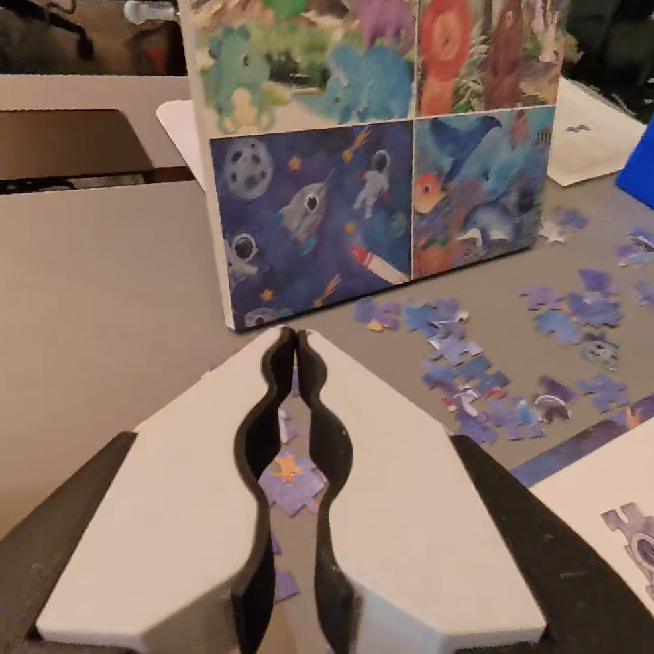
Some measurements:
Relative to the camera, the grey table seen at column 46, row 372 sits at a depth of 28.3 cm.
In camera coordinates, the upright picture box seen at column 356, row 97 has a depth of 34.5 cm.
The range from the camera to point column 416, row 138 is 38.2 cm.
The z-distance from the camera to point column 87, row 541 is 7.1 cm.
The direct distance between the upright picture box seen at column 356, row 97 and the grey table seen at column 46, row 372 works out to 24.3 cm.
